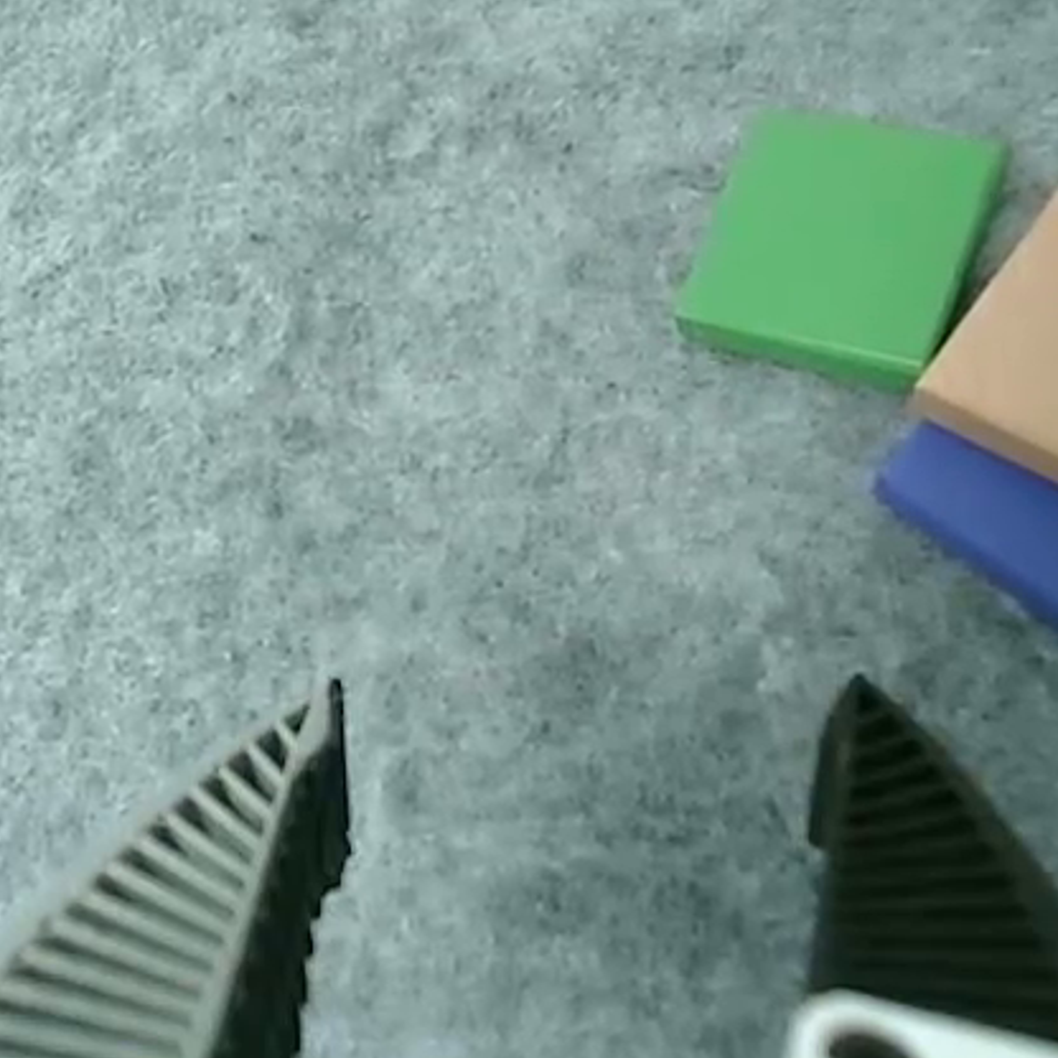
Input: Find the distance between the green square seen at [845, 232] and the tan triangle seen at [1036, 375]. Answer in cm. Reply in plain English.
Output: The vector from the green square seen at [845, 232] to the tan triangle seen at [1036, 375] has a length of 3.5 centimeters.
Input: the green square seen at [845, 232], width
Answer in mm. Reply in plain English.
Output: The real-world width of the green square seen at [845, 232] is close to 36 millimeters.
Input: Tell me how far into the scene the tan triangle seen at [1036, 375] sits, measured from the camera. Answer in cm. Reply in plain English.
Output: From the lens, the tan triangle seen at [1036, 375] is about 14.2 centimeters away.
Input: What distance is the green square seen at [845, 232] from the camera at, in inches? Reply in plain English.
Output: The green square seen at [845, 232] sits 6.4 inches from the camera.
